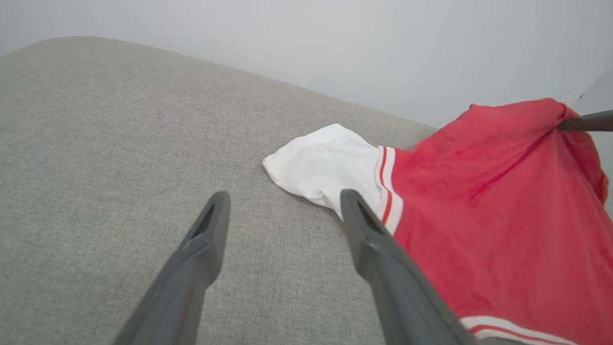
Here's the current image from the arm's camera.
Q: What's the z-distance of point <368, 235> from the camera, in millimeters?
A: 82mm.
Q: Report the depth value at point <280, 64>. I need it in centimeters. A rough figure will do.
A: 54cm.
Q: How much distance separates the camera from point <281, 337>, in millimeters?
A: 165mm.
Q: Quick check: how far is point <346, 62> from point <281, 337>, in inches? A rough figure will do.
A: 20in.
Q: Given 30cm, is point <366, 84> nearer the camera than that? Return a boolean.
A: False
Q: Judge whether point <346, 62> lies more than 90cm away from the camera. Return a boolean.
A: False
